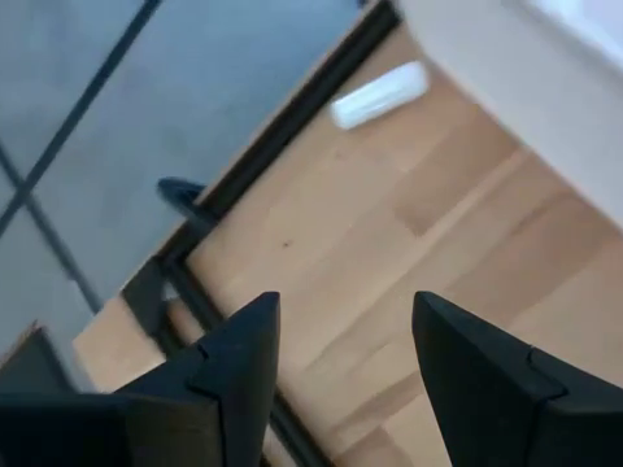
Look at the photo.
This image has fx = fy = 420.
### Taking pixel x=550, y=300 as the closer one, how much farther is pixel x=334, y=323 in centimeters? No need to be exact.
6 cm

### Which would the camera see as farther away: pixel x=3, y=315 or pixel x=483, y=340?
Pixel x=3, y=315

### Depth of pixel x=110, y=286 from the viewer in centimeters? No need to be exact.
142 cm

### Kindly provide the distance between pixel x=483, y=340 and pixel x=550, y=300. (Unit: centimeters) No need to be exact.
28 cm

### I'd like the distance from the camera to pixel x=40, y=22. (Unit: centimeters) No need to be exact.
160 cm

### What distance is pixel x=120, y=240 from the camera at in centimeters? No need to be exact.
141 cm

